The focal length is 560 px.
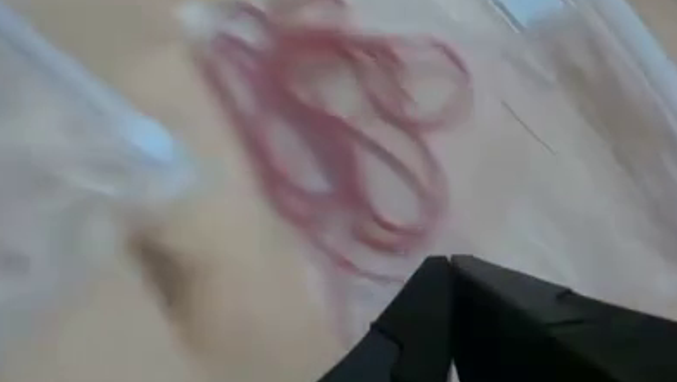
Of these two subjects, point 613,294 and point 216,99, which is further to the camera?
point 216,99

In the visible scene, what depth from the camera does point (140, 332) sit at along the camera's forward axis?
16.9 centimetres

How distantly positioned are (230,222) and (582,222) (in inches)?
4.60

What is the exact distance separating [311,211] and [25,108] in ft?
0.336

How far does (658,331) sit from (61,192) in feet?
0.578

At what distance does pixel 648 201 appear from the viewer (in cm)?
18.6

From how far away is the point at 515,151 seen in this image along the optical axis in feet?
0.632

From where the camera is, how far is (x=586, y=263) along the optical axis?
0.178 m

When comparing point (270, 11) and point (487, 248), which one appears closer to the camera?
point (487, 248)

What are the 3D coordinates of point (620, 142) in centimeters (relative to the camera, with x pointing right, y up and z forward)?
(10.3, 1.8, 19.5)

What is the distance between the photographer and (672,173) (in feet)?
0.626

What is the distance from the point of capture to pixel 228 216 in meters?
0.183

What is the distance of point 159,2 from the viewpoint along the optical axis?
8.41 inches

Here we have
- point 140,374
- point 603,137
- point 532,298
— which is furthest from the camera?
point 603,137

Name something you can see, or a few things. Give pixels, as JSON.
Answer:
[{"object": "red bands", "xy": [339, 127]}]

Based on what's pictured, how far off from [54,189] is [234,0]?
9.2 cm

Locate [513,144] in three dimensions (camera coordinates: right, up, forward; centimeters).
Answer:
(6.2, 1.7, 19.3)

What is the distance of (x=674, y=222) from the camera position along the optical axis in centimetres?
18.4
